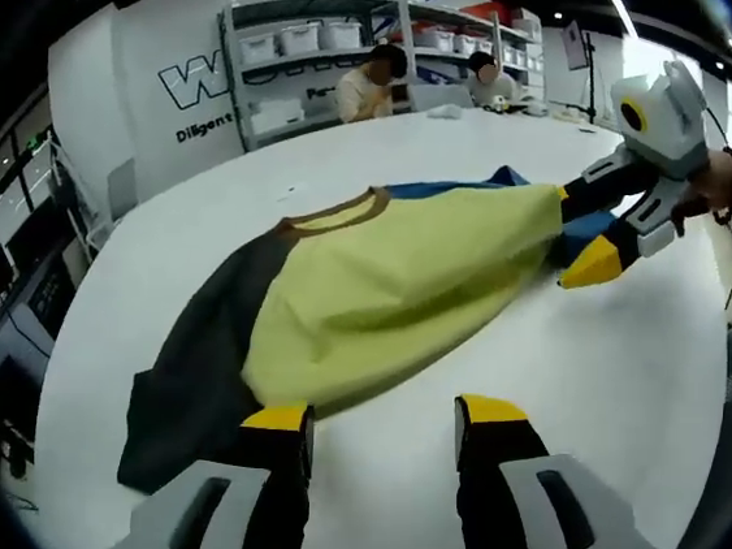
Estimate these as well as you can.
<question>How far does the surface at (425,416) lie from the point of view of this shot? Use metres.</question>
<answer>0.128m</answer>
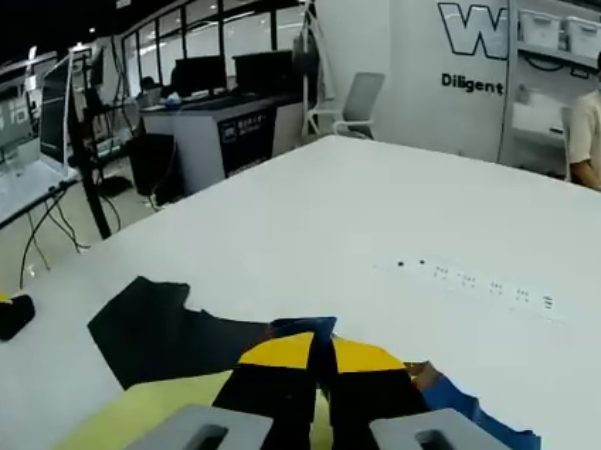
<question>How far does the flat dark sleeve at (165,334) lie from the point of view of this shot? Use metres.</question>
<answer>0.305m</answer>
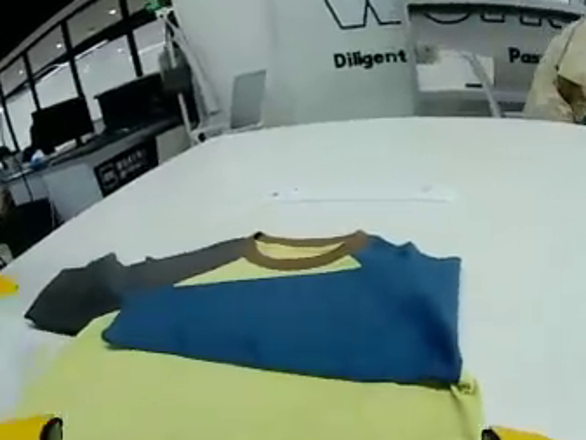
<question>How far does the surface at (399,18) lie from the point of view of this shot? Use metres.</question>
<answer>2.256m</answer>
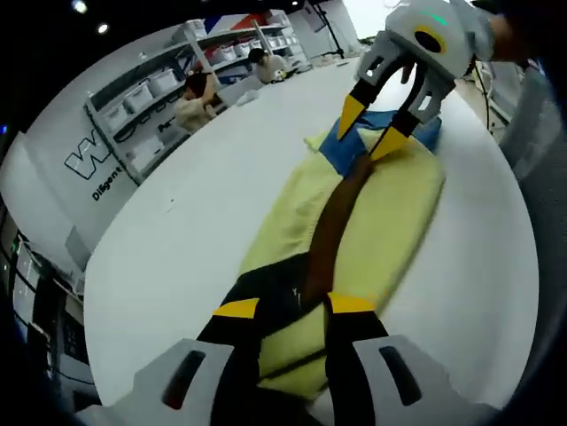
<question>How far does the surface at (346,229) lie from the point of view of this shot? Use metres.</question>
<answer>0.144m</answer>
